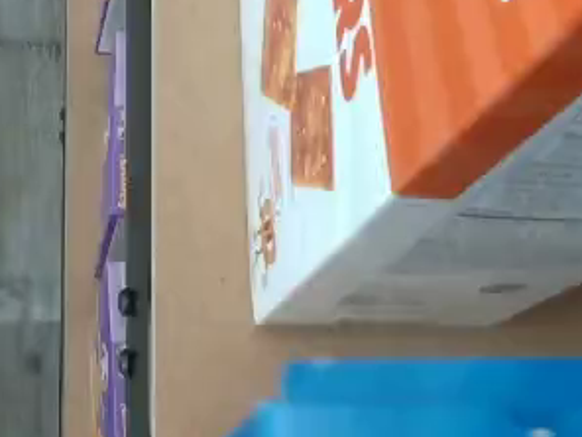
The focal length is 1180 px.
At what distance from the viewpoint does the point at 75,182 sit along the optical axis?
1.023 meters

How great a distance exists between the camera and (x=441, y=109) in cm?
19.5

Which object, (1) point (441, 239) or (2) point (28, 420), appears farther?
(2) point (28, 420)

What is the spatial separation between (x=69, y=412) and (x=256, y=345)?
659mm

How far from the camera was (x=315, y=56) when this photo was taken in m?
0.268

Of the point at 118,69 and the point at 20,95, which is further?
the point at 20,95

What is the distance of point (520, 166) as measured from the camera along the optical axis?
7.99 inches

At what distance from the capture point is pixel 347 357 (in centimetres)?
34.3

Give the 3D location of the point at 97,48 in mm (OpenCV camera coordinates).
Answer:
(-172, -151, 1055)

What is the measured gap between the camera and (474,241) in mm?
250

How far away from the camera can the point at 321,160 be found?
265mm

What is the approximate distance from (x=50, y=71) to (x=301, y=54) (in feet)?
2.858

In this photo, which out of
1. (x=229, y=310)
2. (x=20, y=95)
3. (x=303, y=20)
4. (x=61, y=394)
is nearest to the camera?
(x=303, y=20)

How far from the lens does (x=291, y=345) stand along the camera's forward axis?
13.46 inches

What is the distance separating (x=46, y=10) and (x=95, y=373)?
40.2 centimetres

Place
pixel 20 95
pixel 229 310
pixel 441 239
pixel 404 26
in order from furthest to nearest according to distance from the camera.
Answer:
pixel 20 95, pixel 229 310, pixel 441 239, pixel 404 26

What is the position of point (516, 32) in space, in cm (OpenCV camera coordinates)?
(3.0, -2.5, 16.7)

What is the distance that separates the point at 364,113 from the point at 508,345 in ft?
0.476

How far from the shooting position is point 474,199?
0.221m

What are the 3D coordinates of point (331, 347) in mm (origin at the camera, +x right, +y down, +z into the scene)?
(12, 37, 344)

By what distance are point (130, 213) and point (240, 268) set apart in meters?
0.063

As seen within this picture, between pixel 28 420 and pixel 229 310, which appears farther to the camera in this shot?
pixel 28 420
